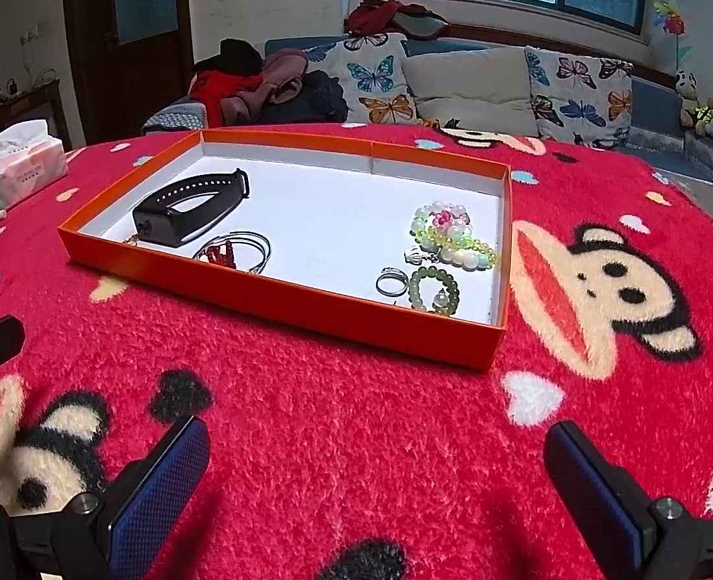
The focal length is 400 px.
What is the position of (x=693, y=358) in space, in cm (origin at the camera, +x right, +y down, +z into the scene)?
(19.8, 3.9, 17.0)

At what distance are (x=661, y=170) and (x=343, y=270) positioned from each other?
50.5 centimetres

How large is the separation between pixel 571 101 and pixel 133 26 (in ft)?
8.403

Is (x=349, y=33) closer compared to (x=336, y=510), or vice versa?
(x=336, y=510)

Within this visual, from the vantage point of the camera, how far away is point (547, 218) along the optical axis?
0.289 meters

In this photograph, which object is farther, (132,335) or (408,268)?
(408,268)

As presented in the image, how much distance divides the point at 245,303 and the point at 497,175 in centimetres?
22.3

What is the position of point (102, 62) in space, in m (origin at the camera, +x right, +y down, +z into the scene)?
(-1.632, -1.448, 1.856)

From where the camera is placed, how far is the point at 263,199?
1.005 ft

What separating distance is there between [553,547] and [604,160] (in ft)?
1.517

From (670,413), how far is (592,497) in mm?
133

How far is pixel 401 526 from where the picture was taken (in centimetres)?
12.5

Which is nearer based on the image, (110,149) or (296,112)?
(110,149)

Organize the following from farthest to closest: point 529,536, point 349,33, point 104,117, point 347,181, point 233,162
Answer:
point 104,117
point 349,33
point 233,162
point 347,181
point 529,536

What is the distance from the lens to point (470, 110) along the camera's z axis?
5.098 ft

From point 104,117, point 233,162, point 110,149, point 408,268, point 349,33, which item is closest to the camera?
point 408,268

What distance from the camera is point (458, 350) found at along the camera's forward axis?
177 millimetres

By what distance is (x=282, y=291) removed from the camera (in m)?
0.187

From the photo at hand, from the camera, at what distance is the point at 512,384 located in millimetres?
175

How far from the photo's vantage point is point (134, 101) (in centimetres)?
206.5

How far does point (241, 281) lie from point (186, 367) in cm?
5.1

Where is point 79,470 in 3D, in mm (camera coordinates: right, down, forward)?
(-123, 77, 131)

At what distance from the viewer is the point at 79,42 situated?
1.624m
